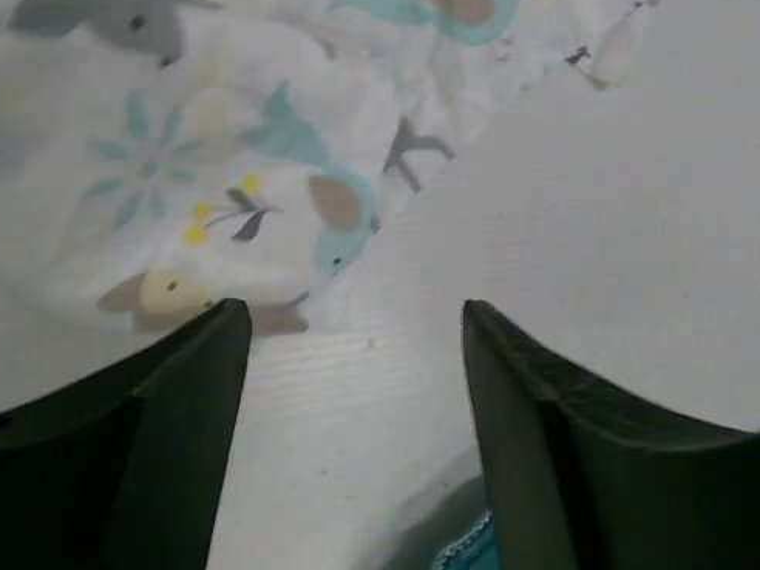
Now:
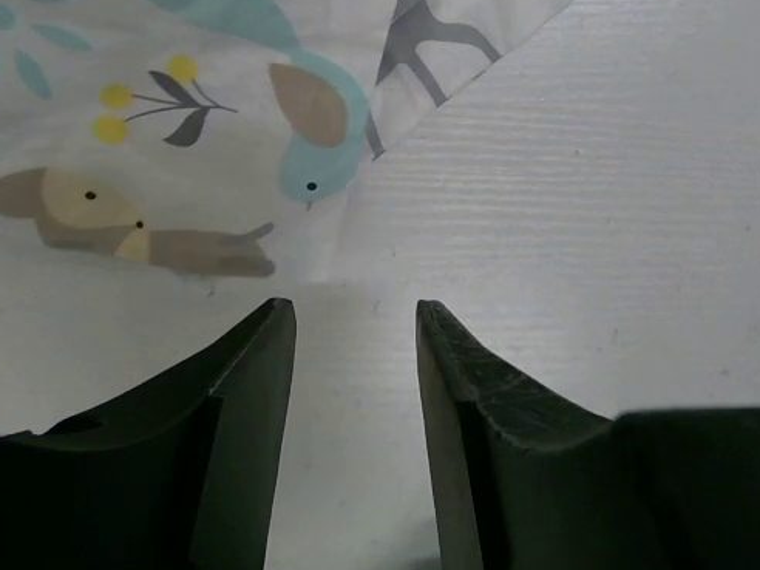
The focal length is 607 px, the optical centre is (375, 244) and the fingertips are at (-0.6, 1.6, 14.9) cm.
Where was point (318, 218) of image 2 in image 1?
[337, 283]
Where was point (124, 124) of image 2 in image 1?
[204, 229]
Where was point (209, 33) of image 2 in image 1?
[270, 158]
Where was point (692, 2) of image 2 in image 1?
[564, 115]
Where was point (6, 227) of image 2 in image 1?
[113, 321]
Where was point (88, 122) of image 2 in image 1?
[181, 232]
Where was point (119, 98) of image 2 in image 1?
[204, 211]
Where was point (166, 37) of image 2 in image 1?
[242, 165]
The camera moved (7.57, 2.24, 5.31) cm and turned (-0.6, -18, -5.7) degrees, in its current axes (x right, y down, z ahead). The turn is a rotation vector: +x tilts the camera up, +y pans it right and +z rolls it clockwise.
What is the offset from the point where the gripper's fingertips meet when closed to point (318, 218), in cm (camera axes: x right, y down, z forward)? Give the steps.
Same point in image 1: (337, 283)
Lens distortion: small
Without the rotation = (337, 283) rotated by (0.6, 18, 5.7) degrees = (527, 283)
Shift in x = 527 - 318 = 209 px
Pixels from centre = 527 - 375 = 152 px
Depth = (focal length * move right - pixels from centre * move ahead) / shift = (607 * 7.57 - 152 * 5.31) / 209 = (4594.99 - 807.12) / 209 = 3787.87 / 209 = 18.1 cm
Right of the camera = (x - centre x) * depth / focal length = (318 - 375) * 18.1 / 607 = -1.7 cm
Down from the camera = (y - centre y) * depth / focal length = (218 - 244) * 18.1 / 607 = -0.8 cm
Offset = (right, down, depth) - fingertips = (-1.7, -0.8, 18.1) - (-0.6, 1.6, 14.9) = (-1.1, -2.4, 3.2) cm
Is that point where the fingertips would close? no
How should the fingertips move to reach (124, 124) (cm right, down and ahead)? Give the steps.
Same point in image 1: (204, 229)
Lens distortion: small
Without the rotation = (204, 229) rotated by (0.6, 18, 5.7) degrees = (401, 216)
Shift in x = 401 - 124 = 277 px
Pixels from centre = 401 - 375 = 26 px
Depth = (focal length * move right - pixels from centre * move ahead) / shift = (607 * 7.57 - 26 * 5.31) / 277 = (4594.99 - 138.06) / 277 = 4456.93 / 277 = 16.1 cm
Right of the camera = (x - centre x) * depth / focal length = (124 - 375) * 16.1 / 607 = -6.7 cm
Down from the camera = (y - centre y) * depth / focal length = (124 - 244) * 16.1 / 607 = -3.2 cm
Offset = (right, down, depth) - fingertips = (-6.7, -3.2, 16.1) - (-0.6, 1.6, 14.9) = (-6.1, -4.8, 1.2) cm
Is that point where the fingertips would close? no
